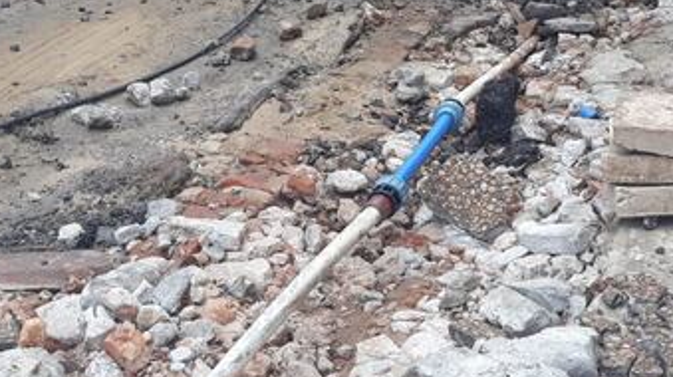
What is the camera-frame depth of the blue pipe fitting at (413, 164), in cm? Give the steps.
Edge pixels: (459, 100), (378, 207)
Real size across the view ~ 33.7 cm
Apparent size = sqrt((459 - 378)**2 + (207 - 100)**2) = 134 px
Focal length ~ 1410 px
Depth = focal length * real size / apparent size = 1410 * 33.7 / 134 = 354.6 cm
